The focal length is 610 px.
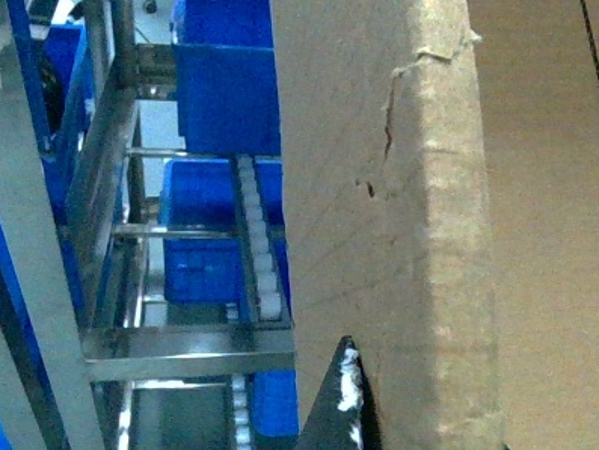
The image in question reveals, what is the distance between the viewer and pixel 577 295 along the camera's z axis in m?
0.258

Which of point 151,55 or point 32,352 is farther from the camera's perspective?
point 151,55

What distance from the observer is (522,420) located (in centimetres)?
23.7

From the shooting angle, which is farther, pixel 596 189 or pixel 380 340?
pixel 596 189

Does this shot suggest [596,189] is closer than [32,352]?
Yes

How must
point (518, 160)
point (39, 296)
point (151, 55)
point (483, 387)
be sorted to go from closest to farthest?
point (483, 387) < point (518, 160) < point (39, 296) < point (151, 55)

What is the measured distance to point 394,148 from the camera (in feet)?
0.231

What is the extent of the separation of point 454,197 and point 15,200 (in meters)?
0.457

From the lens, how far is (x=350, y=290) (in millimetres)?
100

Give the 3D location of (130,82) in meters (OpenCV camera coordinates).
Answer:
(-0.329, -0.280, 1.215)

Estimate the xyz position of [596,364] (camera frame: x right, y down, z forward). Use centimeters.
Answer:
(12.4, 5.8, 25.0)

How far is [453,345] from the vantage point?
6.0 centimetres

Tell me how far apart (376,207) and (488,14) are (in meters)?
0.240

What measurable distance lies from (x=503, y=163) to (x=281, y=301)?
47.3 cm

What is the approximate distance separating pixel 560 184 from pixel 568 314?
0.058m

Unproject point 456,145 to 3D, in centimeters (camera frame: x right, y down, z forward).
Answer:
(1.6, -0.8, 6.0)

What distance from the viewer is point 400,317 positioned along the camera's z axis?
0.071 m

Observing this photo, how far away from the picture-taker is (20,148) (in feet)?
1.409

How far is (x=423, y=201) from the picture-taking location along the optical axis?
61 millimetres

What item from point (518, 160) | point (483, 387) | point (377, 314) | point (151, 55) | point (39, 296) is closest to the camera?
point (483, 387)

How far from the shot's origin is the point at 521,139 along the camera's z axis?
0.273 m

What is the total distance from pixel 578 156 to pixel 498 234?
0.185 feet
